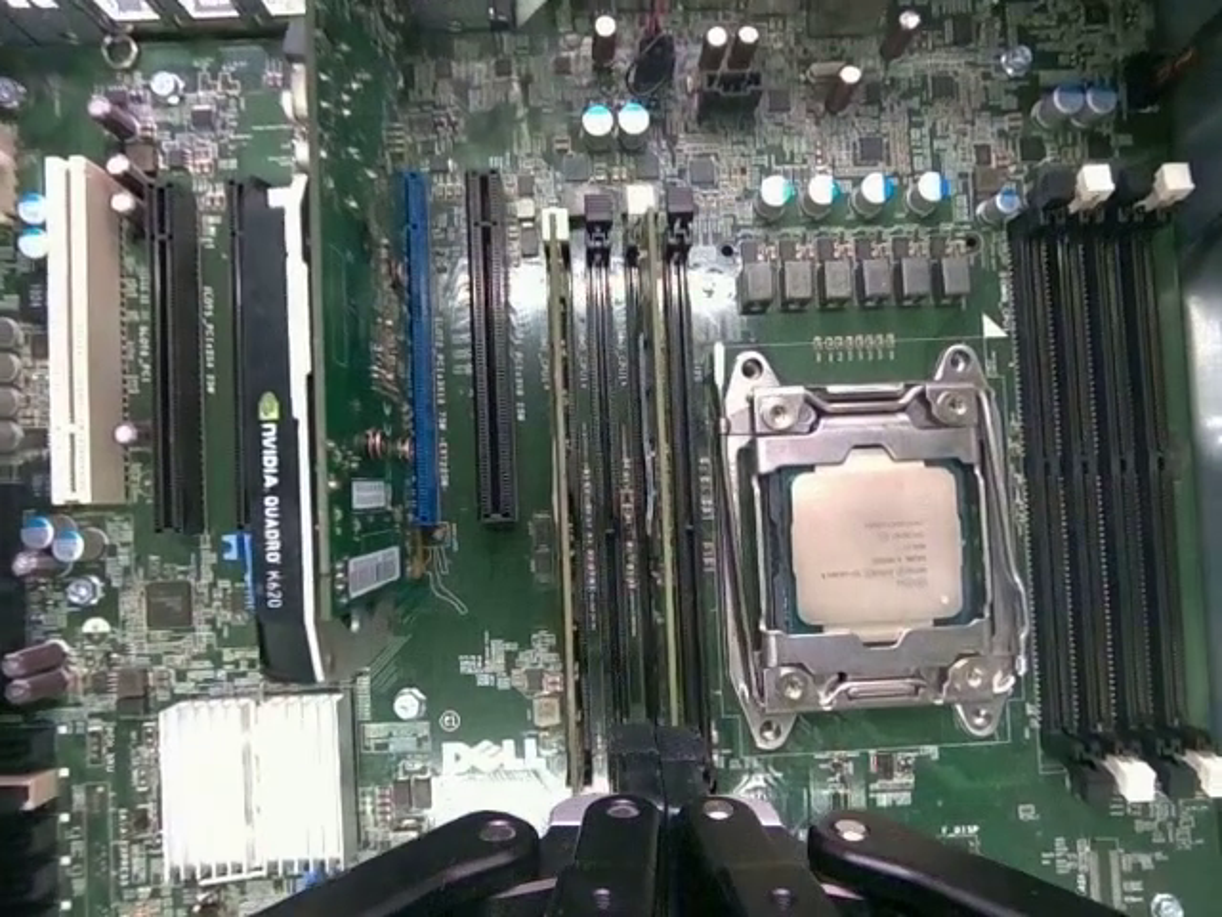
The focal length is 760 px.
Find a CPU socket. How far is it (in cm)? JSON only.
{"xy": [871, 587], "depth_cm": 19.1}
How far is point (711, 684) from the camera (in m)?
0.20
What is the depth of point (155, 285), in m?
0.19
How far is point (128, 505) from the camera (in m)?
0.20
